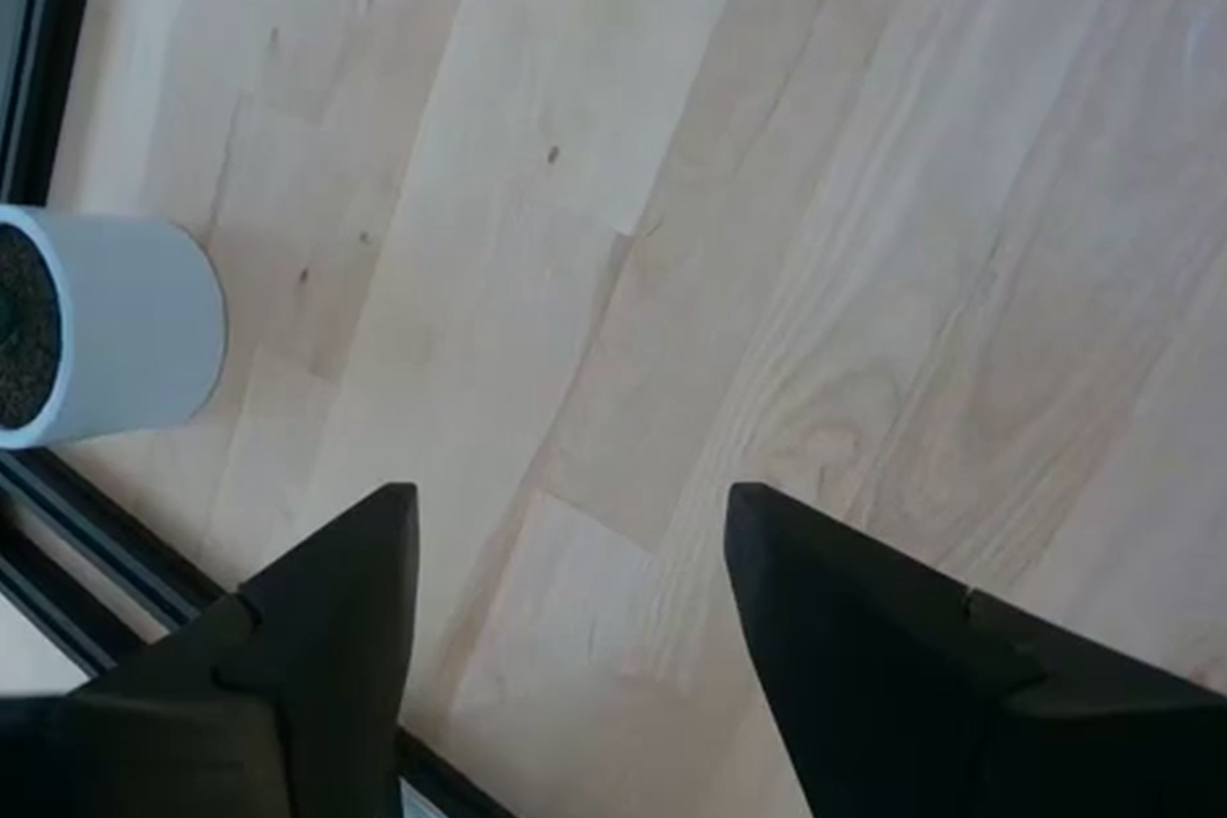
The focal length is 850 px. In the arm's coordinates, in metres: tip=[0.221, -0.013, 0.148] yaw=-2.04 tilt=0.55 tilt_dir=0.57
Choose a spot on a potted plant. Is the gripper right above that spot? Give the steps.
Potted plant: pixel (87, 329)
Going straight down, the gripper lands at: (797, 405)
Offset right in the picture ~ -0.241 m
Offset up in the picture ~ 0.021 m
Picture right, in the arm's axes = (cos(yaw), sin(yaw)) = (cos(-2.04), sin(-2.04)) = (-0.452, -0.892)
Picture up, in the arm's axes = (-sin(yaw), cos(yaw)) = (0.892, -0.452)
Move = offset right * picture right + offset up * picture up = -0.241 * (-0.452, -0.892) + 0.021 * (0.892, -0.452) = (0.128, 0.205) m
Target = tip + move = (0.221, -0.013) + (0.128, 0.205) = (0.349, 0.192) m
Distance to move = sqrt(0.128**2 + 0.205**2) = 0.242 m
Lined up (within 0.02 m)? 0.242 >= 0.02, so no
